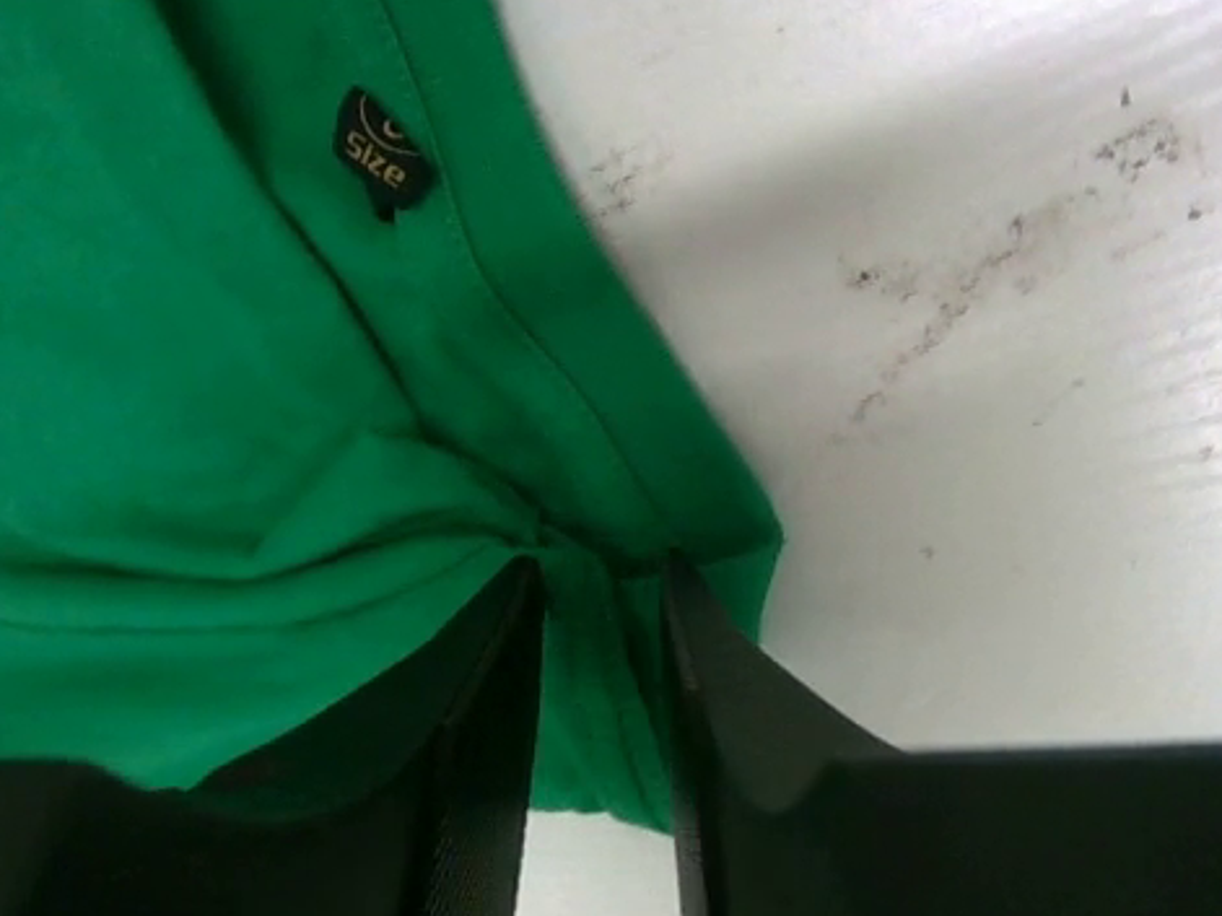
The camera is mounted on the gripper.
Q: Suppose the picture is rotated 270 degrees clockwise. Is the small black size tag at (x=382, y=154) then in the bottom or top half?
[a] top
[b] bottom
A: [b]
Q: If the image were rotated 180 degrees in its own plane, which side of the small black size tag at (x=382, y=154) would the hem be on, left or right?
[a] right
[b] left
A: [b]
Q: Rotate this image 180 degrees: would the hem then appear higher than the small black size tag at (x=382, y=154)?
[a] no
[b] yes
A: [b]
